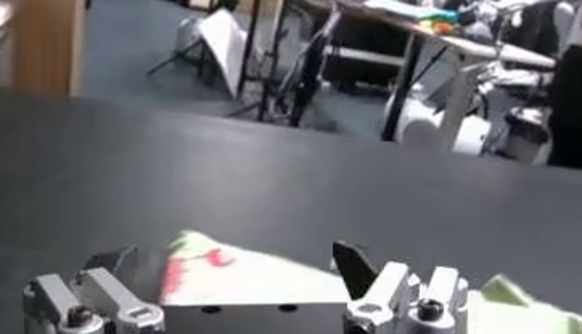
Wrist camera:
- What is the Euclidean distance between point (143, 249) and point (177, 13)? I need it in m. Round it. Number only.
= 5.5
- What is the Euclidean distance between point (315, 119) and point (547, 243)? I need it in m. Round it. Number only.
= 2.8
- What is the Euclidean distance between point (412, 15) and point (577, 81)? I need it in m. Round it. Number only.
= 0.9
- Estimate the camera's range to point (439, 32). I need it in m. Round it. Number only.
= 1.8
- farther from camera: point (143, 249) than point (547, 243)? True or false?
= False
